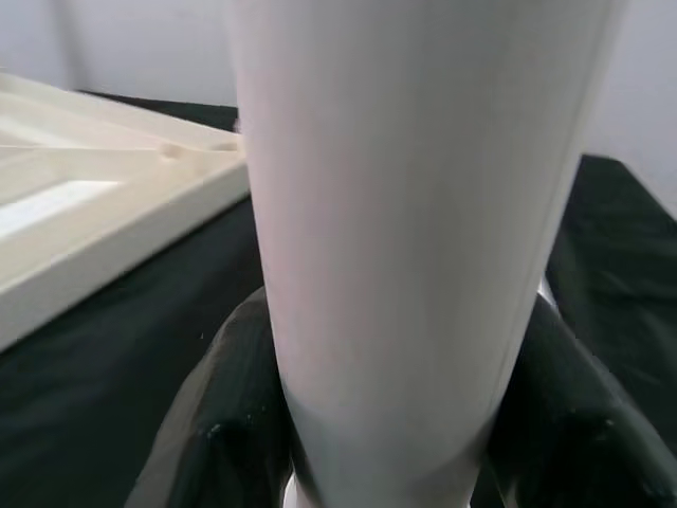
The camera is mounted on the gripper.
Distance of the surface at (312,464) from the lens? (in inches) It's roughly 2.5 in from the lens.
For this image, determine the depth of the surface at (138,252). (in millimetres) Approximately 292 mm.
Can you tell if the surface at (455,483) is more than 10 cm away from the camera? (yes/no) no
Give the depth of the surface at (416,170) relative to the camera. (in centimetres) Approximately 4.9 cm.
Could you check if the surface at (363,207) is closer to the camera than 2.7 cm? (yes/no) no
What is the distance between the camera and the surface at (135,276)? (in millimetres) Depth: 280 mm.
